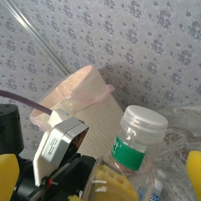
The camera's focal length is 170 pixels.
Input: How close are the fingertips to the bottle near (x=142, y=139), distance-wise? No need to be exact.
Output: approx. 6 centimeters
